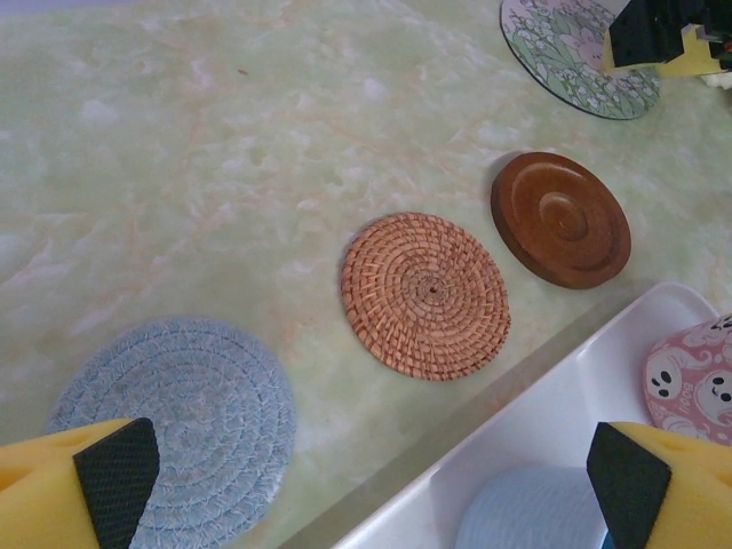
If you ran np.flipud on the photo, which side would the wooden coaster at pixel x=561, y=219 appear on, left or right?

right

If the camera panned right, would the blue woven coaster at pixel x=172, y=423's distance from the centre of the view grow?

yes

